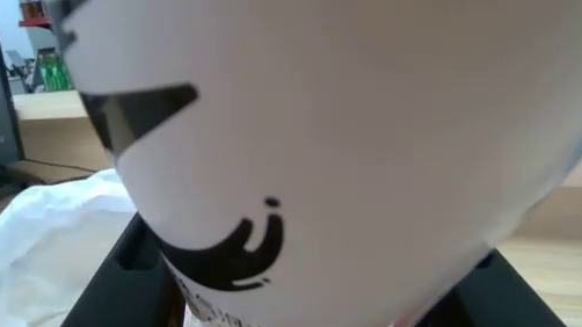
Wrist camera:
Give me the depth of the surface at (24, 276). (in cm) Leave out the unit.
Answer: 37.2
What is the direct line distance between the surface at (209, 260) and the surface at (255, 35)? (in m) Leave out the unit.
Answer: 0.038
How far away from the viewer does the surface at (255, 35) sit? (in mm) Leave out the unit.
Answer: 40
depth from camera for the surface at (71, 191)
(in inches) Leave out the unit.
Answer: 15.7
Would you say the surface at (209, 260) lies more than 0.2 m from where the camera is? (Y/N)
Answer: N.
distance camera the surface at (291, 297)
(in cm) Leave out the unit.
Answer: 6.4
